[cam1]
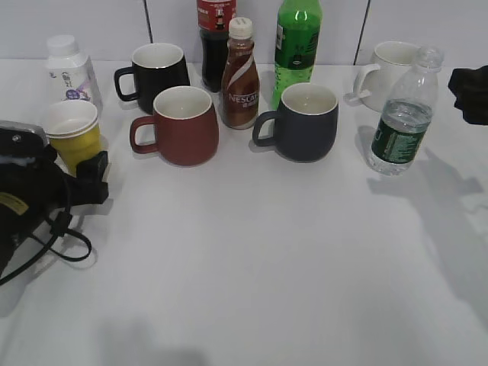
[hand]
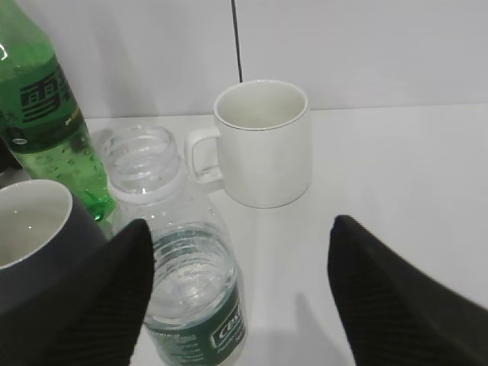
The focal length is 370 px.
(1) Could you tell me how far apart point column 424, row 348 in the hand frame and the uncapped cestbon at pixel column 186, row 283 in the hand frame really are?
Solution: approx. 4.9 in
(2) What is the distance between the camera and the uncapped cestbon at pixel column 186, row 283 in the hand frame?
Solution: approx. 6.7 in
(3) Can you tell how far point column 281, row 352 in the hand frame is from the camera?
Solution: approx. 9.5 in
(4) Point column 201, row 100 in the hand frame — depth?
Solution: approx. 17.9 in
